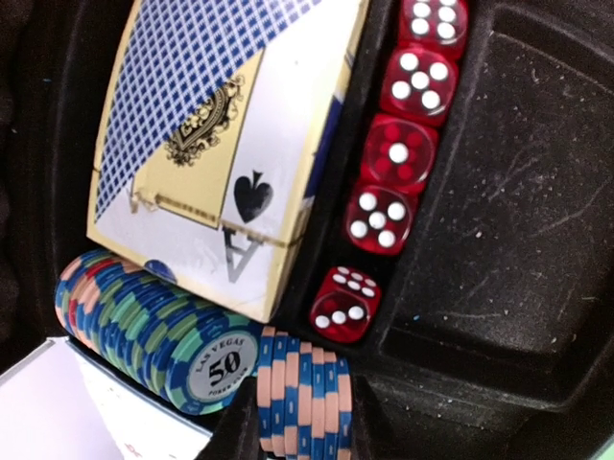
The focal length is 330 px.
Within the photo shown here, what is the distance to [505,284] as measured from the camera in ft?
0.273

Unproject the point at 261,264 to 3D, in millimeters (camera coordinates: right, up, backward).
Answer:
(-10, -9, -75)

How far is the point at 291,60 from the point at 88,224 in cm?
7.7

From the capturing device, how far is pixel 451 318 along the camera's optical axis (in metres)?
0.090

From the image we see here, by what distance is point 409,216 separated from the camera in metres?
0.072

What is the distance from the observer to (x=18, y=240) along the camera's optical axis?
0.087m

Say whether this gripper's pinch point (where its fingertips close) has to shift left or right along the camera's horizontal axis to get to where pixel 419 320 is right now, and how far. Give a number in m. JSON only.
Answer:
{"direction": "right", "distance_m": 0.035}

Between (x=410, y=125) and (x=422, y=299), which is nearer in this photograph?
(x=410, y=125)

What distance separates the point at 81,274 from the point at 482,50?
5.13 inches

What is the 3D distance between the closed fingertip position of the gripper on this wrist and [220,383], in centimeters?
2.7

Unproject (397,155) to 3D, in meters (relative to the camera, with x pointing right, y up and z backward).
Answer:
(0.021, 0.016, -0.070)

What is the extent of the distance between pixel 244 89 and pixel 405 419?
12.0cm

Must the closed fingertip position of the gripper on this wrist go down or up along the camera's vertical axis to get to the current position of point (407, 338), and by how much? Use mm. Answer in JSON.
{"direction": "up", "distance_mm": 18}

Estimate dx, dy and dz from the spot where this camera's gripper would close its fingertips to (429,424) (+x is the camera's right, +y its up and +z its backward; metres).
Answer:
(0.047, -0.023, -0.008)

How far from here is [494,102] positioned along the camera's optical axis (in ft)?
0.239

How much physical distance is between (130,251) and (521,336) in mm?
122

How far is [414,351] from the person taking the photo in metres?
0.087

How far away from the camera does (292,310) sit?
8.7 centimetres

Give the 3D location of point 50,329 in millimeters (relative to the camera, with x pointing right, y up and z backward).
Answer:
(-103, -42, -100)

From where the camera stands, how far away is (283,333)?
0.090m

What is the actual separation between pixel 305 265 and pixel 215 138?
0.039 m

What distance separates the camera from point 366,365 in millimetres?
98

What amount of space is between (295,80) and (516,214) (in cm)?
6.8

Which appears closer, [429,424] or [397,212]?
[397,212]
